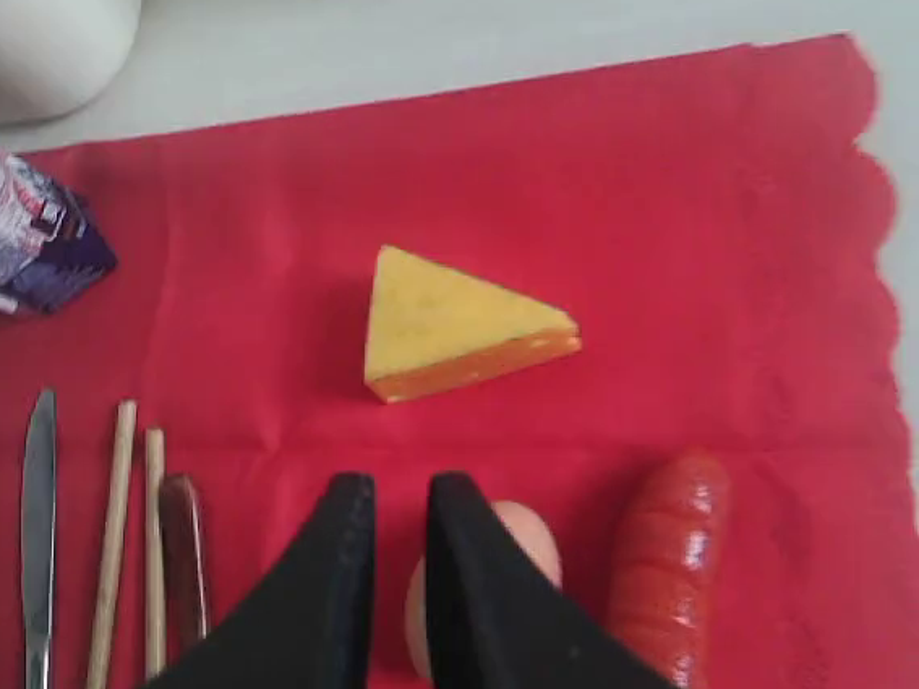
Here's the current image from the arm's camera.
The sideways correction needed to align the end effector with the egg at (540, 537) is 0.04 m to the right.
Relative to where the jaws point in the wrist view, the egg at (540, 537) is 0.07 m down.
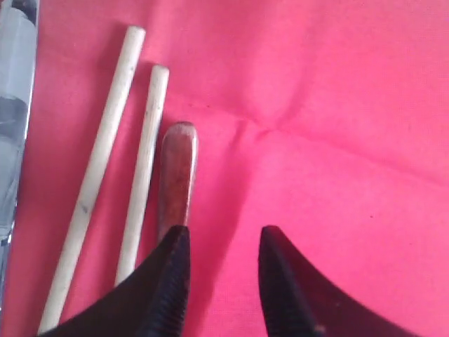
The sideways correction needed to align the end effector with the chopsticks is 0.03 m to the left.
Relative to where the jaws point in the wrist view, the chopsticks is 0.02 m up.
